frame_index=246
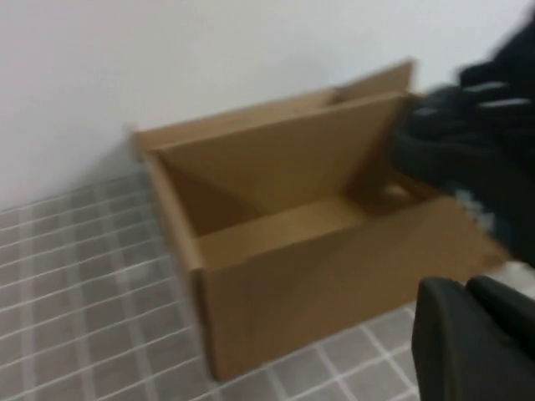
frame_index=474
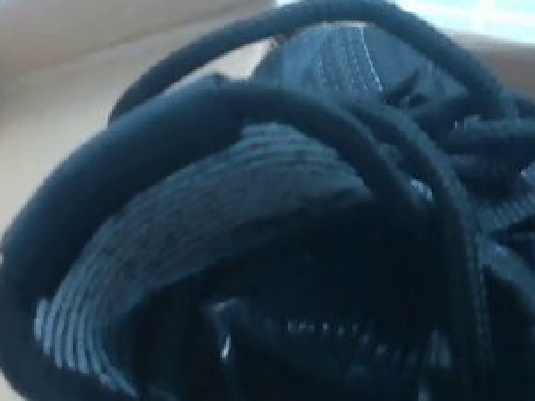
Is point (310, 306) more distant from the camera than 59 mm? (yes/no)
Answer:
Yes
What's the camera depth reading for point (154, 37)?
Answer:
About 447 mm from the camera.
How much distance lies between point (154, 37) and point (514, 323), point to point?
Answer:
I get 337 mm.
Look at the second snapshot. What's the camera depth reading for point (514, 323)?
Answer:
Its depth is about 130 mm.
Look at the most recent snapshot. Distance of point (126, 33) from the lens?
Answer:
455 mm from the camera.
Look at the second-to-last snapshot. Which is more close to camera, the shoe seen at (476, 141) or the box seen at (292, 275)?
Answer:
Pretty sure it's the shoe.
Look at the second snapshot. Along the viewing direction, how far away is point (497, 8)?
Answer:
547 mm or so.
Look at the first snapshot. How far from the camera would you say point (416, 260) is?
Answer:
Looks like 451 mm.
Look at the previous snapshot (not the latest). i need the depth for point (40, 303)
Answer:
About 537 mm.
